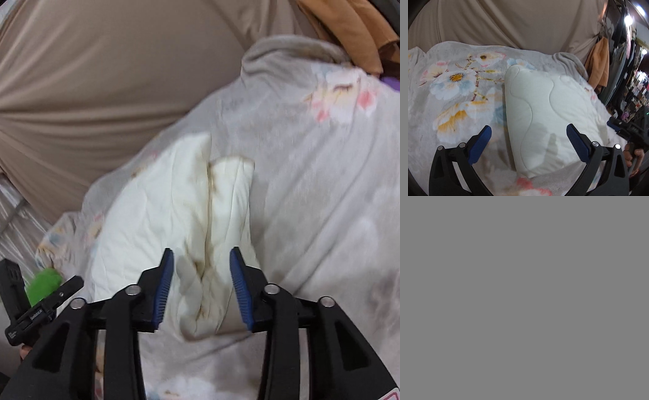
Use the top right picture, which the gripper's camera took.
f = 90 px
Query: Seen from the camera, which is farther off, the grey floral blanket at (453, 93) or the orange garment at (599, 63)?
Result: The orange garment
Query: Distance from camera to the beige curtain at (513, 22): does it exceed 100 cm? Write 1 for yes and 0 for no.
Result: 0
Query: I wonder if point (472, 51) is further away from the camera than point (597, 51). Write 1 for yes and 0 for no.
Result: 0
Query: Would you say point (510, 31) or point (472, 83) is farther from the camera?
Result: Point (510, 31)
